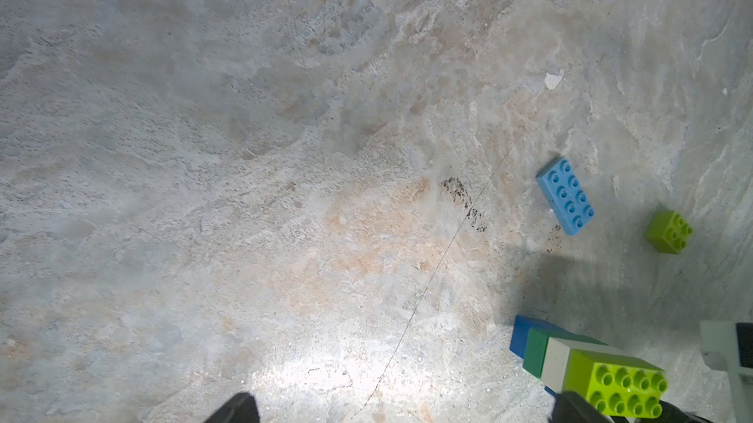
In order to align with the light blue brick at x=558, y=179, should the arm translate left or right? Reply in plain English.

Confirmed: right.

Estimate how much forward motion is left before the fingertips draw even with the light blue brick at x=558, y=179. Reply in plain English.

Around 20.7 cm forward.

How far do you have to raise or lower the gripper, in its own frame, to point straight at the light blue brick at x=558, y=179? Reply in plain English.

Target offset 0.3 cm up.

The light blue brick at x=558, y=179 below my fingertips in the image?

No.

